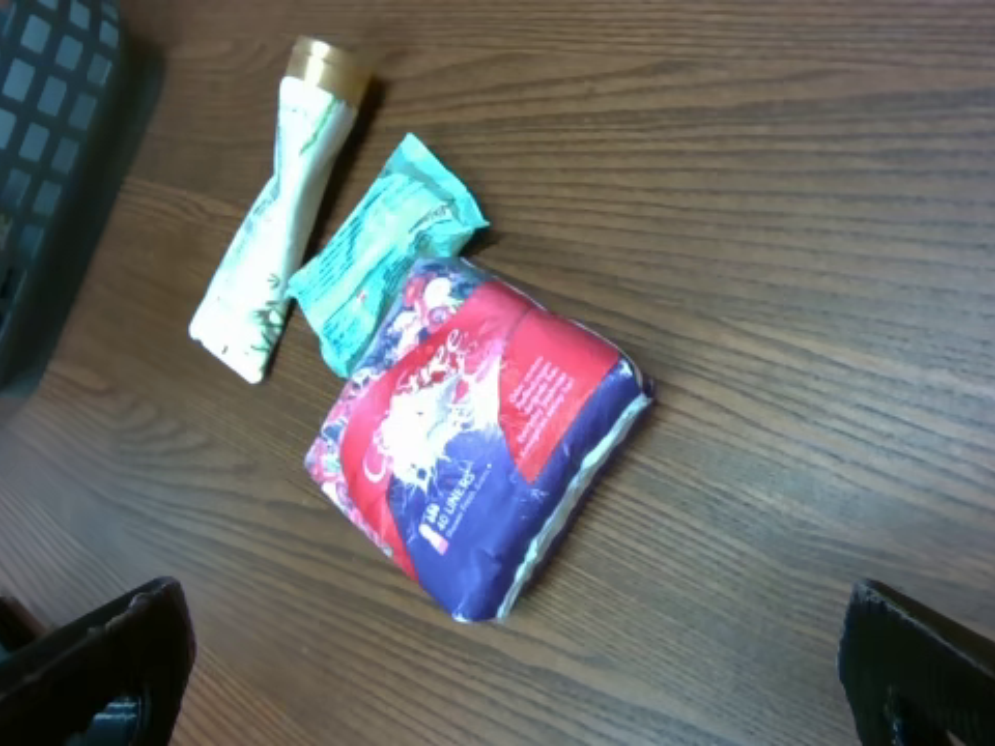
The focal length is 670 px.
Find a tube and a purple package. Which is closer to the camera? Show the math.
Tube: pixel (239, 318), depth ~ 42.6 cm
Purple package: pixel (492, 403), depth ~ 28.5 cm
Comparison: 28.5 < 42.6
Closer: purple package
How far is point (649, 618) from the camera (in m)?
0.296
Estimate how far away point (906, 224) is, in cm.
27.1
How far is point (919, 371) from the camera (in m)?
0.261
